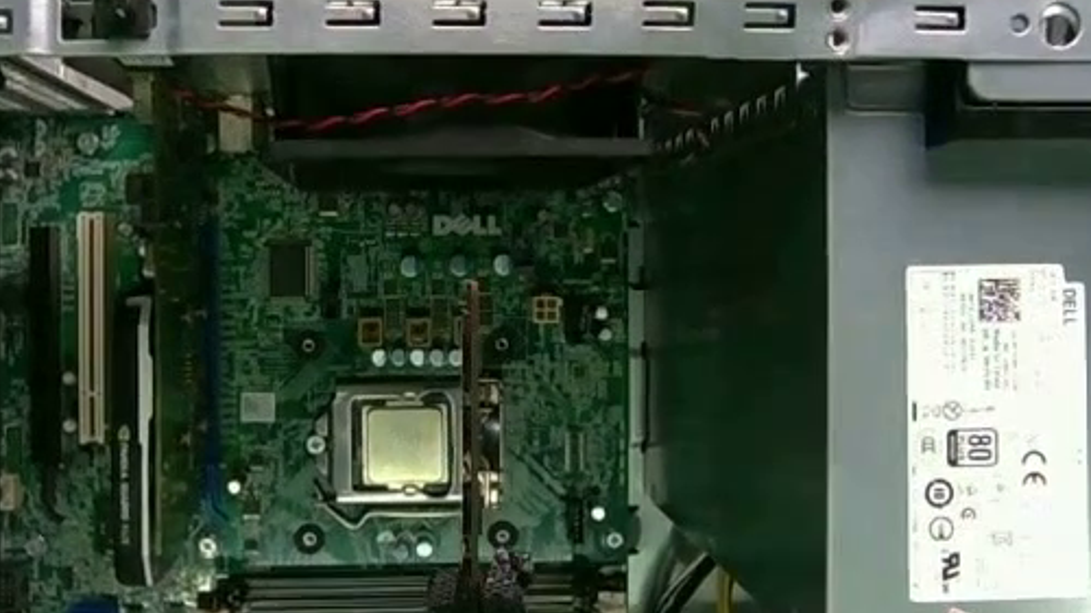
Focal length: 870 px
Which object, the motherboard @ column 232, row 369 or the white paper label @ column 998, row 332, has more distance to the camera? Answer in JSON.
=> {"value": "motherboard"}
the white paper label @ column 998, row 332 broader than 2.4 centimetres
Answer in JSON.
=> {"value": true}
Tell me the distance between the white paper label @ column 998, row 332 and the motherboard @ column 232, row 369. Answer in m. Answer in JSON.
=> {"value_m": 0.248}
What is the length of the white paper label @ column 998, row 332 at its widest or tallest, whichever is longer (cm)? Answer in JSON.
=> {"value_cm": 7.7}
